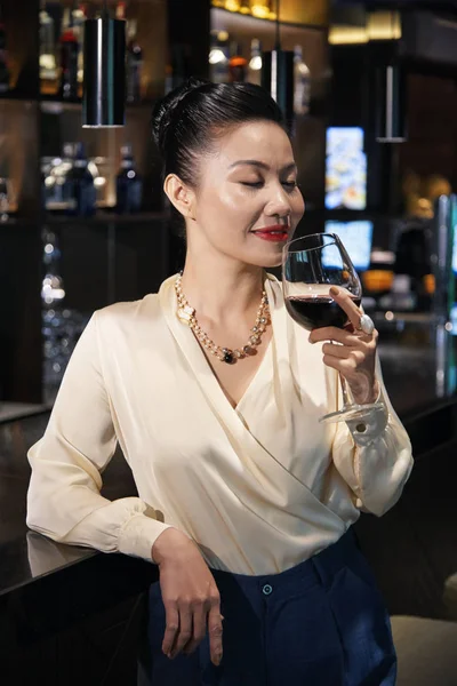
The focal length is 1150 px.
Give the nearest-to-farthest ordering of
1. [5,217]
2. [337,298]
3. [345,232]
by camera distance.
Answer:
[337,298]
[5,217]
[345,232]

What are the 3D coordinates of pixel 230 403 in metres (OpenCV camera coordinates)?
(0.00, 0.10, 1.83)

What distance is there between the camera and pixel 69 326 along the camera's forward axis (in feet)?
14.4

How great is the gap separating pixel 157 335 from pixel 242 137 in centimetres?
34

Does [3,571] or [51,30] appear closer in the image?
[3,571]

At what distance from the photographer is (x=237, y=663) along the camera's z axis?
1.79 m

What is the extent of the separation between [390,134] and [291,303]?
9.15 feet

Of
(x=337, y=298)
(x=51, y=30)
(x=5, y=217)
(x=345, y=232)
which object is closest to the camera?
(x=337, y=298)

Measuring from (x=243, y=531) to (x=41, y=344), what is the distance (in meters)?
1.93

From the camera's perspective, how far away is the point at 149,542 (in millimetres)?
1678

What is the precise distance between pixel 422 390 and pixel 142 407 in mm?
1922

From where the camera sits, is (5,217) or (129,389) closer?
(129,389)

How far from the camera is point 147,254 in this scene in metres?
4.40

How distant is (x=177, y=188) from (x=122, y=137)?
8.51ft

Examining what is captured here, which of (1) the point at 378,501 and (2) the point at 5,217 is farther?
(2) the point at 5,217

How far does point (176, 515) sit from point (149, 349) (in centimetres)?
26

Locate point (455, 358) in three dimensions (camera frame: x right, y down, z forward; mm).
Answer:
(871, 59, 4430)

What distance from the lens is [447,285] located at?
17.6 ft

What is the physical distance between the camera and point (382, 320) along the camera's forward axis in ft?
18.5

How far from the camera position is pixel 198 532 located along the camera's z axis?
69.5 inches

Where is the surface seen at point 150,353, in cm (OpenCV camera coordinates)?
(-12, 2, 183)

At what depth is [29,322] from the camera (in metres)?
3.57

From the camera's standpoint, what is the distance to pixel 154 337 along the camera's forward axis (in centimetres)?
184
